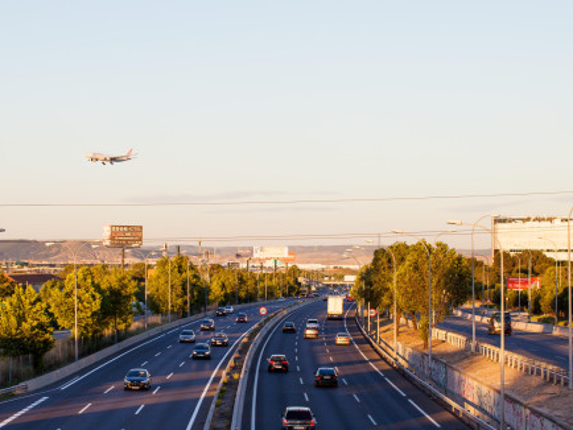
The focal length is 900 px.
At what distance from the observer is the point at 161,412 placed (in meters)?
47.5

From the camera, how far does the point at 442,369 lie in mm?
62734

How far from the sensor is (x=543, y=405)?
46297 millimetres

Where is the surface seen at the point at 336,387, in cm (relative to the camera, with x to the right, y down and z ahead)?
(330, 1151, 5973)

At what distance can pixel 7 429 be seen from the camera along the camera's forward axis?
41638 millimetres

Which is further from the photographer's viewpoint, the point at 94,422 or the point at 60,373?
the point at 60,373

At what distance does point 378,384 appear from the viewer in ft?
203

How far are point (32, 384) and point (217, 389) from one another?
1190 centimetres

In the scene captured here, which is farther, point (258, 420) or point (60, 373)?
point (60, 373)

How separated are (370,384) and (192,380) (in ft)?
40.4

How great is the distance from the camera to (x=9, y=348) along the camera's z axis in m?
60.7

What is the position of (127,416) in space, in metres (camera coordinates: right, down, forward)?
(-8.23, 10.42, 45.91)

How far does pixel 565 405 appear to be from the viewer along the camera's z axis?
44.2 metres

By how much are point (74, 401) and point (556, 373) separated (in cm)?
2749

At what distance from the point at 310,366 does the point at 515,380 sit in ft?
68.2

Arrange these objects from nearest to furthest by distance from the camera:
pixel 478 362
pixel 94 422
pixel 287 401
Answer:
pixel 94 422 < pixel 287 401 < pixel 478 362

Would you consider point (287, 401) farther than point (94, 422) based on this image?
Yes

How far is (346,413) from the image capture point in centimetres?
4920

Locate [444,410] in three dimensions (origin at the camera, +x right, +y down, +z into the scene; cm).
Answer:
(887, 1105, 5047)

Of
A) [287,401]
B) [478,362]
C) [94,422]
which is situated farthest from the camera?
[478,362]

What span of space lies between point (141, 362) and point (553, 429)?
4431 centimetres

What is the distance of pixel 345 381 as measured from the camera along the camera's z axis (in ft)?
207

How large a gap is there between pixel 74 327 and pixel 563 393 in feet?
138
